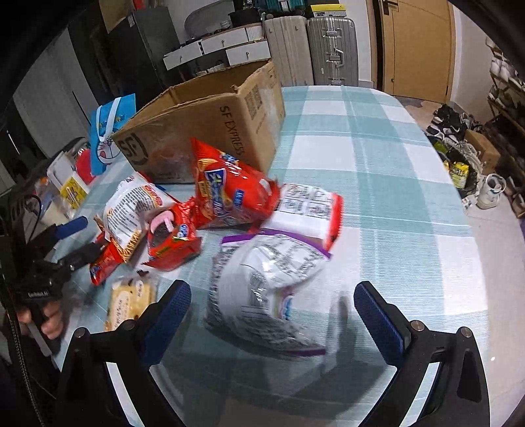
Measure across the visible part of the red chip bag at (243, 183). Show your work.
Physical span ≈ 7.9 cm
Opposite edges: (195, 183), (277, 183)
Span in the image = 277 - 195 = 82 px
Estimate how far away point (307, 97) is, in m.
0.382
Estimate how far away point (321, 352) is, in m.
0.125
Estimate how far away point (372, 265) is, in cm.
15.4
